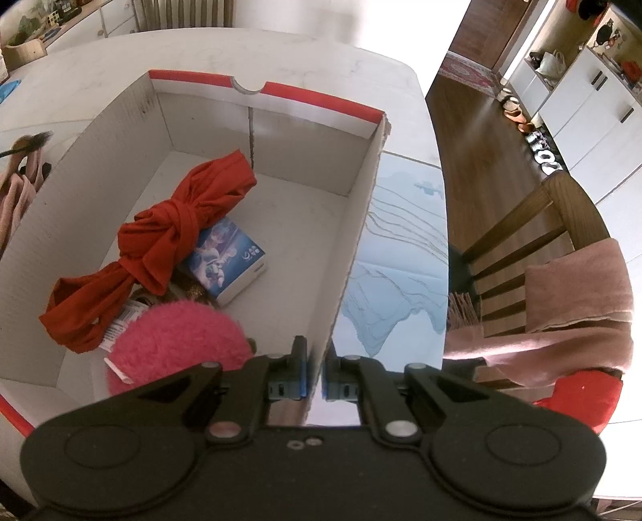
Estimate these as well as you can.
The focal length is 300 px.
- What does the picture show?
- A black gripper is over a table with an open box holding a knotted red cloth, a fuzzy pink item and a small blue box, with a wooden chair to the right.
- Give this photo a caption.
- A gripper reaches toward a box of assorted items on a table.
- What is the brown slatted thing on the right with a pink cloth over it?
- A wooden chair
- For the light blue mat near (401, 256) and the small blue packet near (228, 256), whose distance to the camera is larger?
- The light blue mat.
